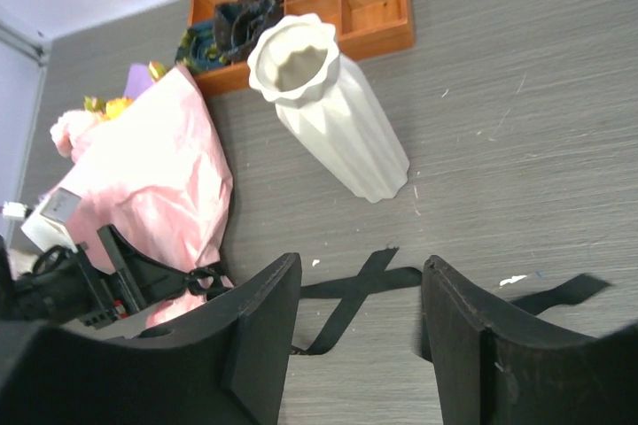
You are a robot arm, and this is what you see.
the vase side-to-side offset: 2.1 centimetres to the left
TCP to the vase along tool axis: 16.5 centimetres
